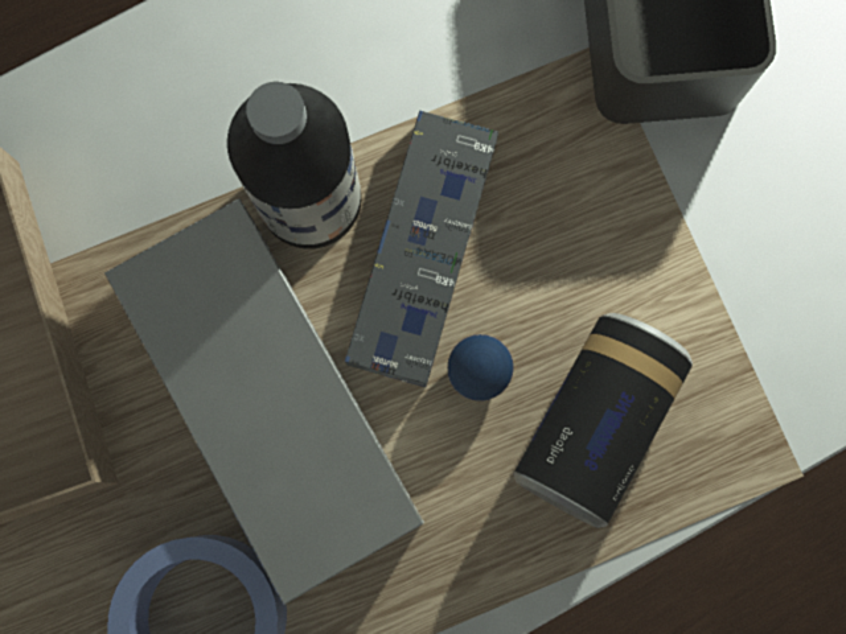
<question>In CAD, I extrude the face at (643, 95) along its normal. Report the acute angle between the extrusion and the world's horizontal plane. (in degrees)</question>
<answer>0°.</answer>
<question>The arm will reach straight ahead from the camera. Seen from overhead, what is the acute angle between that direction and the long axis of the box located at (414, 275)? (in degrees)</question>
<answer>17°.</answer>
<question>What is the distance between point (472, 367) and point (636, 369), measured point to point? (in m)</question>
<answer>0.101 m.</answer>
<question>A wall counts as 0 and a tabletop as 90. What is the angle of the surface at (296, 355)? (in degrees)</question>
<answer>90°.</answer>
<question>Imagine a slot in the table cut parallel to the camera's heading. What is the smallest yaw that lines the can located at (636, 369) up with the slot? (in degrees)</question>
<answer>30°.</answer>
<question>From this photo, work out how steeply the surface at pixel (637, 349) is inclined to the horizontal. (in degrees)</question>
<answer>9°.</answer>
